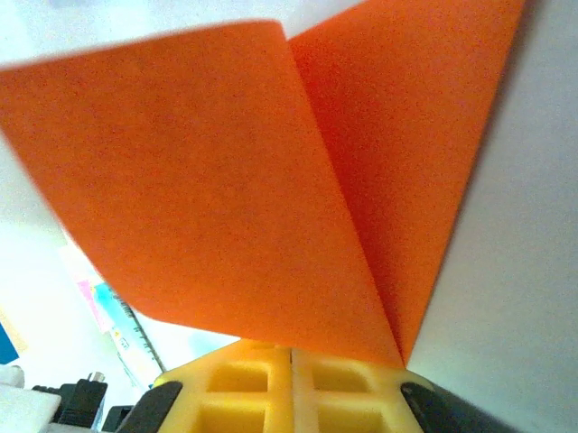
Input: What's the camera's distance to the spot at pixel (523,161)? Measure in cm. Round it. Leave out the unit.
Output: 4
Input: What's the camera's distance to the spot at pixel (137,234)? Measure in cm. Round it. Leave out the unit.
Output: 7
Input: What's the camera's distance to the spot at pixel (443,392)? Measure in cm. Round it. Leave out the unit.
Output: 6
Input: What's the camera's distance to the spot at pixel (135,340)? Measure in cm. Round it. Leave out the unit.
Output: 30
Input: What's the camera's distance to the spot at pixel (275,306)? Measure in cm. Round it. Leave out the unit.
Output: 7
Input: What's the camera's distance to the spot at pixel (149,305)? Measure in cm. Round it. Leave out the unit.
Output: 7
